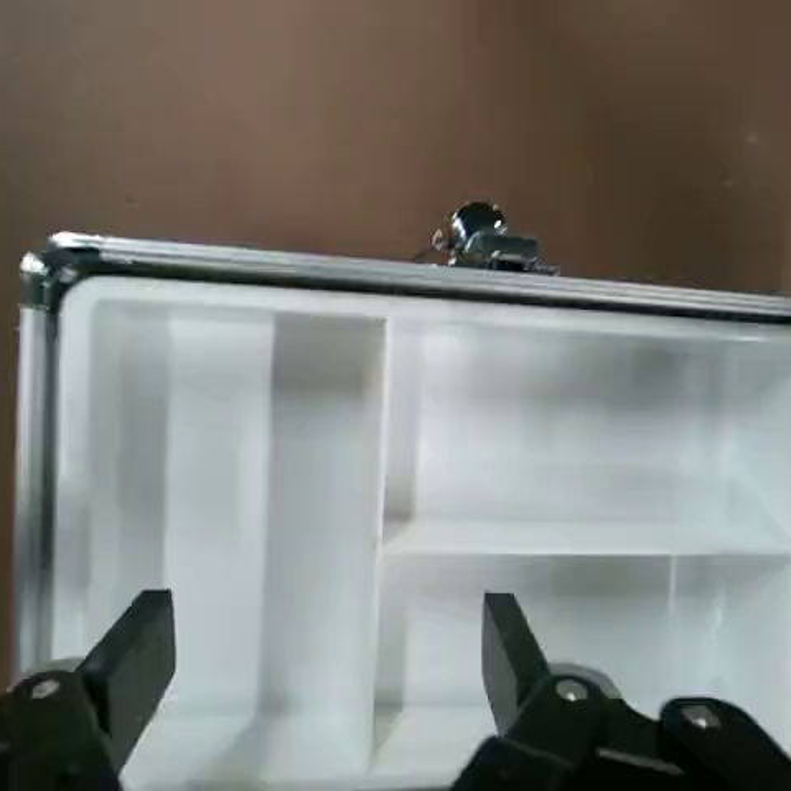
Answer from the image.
Camera-to-case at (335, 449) range in cm? Leave out the unit. -> 21.0
